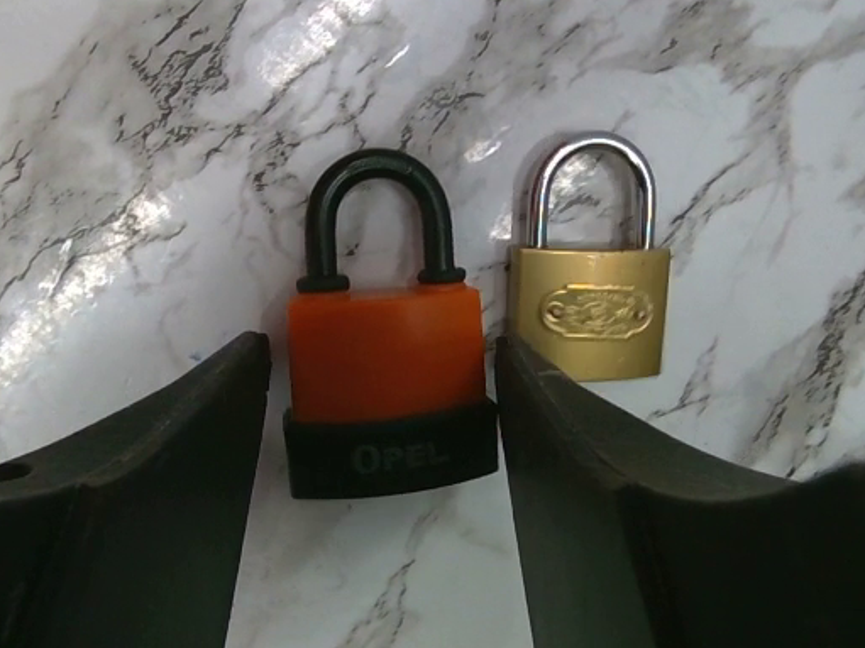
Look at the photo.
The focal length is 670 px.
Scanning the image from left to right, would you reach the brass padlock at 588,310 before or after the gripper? After
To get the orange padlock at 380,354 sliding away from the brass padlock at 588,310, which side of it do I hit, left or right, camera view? Right
